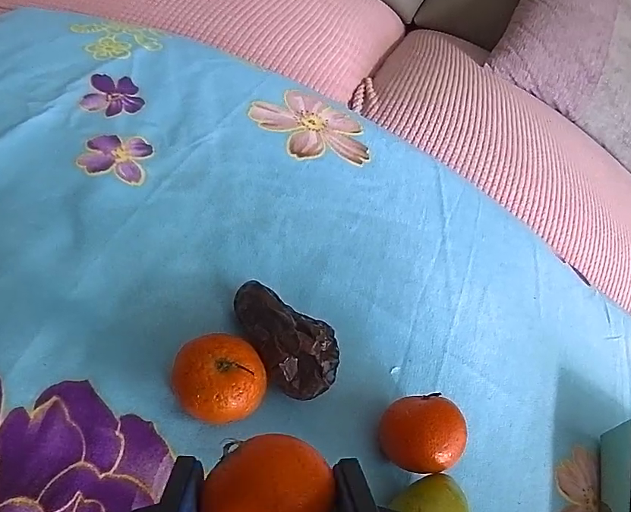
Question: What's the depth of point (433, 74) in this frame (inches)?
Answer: Roughly 22.0in

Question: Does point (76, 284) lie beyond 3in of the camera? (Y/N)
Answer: Y

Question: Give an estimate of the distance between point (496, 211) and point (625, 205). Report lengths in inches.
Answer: Roughly 13.1in

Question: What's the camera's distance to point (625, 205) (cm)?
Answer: Roughly 54.0cm

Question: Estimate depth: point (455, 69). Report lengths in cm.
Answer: Roughly 60.1cm

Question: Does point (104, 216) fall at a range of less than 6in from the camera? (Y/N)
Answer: N

